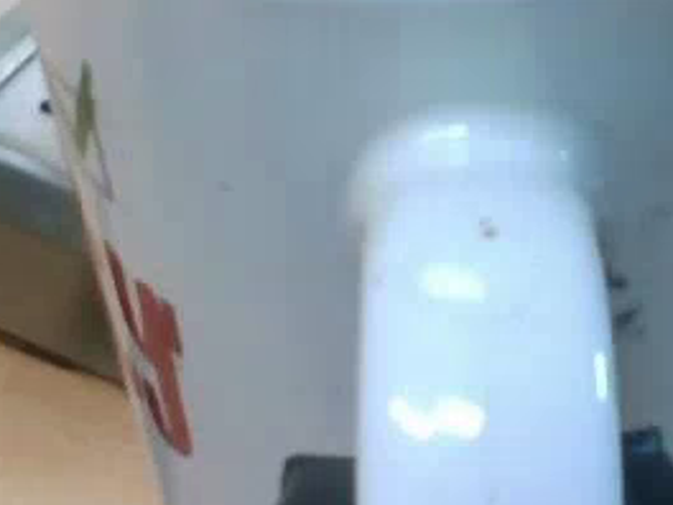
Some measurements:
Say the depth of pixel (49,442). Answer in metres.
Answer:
about 0.370 m
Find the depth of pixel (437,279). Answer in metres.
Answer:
about 0.101 m
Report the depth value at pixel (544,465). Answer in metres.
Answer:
about 0.092 m
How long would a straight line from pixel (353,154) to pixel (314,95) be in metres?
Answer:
about 0.006 m
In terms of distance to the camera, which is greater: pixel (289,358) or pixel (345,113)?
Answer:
pixel (289,358)
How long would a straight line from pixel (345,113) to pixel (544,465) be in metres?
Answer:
about 0.036 m
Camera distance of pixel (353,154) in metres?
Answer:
about 0.119 m
